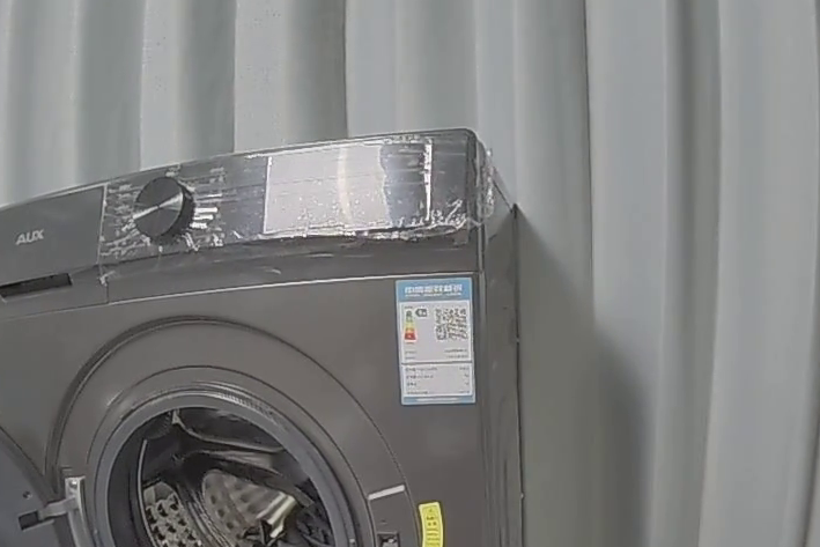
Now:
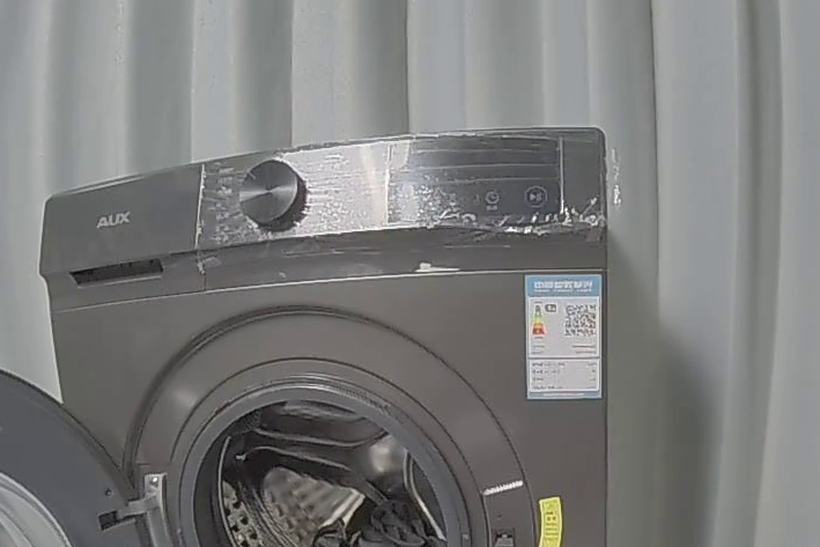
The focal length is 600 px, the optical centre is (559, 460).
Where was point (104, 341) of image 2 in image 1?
[28, 351]
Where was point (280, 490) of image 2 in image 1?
[219, 493]
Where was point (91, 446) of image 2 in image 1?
[12, 451]
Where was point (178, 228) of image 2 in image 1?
[84, 243]
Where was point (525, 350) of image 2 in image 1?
[399, 355]
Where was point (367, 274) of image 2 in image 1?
[251, 283]
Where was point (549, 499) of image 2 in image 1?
[429, 503]
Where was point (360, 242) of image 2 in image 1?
[241, 252]
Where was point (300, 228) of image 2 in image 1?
[187, 241]
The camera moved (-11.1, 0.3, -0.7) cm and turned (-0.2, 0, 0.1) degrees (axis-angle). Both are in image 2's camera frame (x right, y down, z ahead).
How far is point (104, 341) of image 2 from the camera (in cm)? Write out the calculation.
In image 1: (28, 351)
Lens distortion: too large to triangulate
Depth by eye ≈ 51.9 cm
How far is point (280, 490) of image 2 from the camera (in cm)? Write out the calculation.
In image 1: (219, 493)
Lens distortion: too large to triangulate
Depth by eye ≈ 88.0 cm
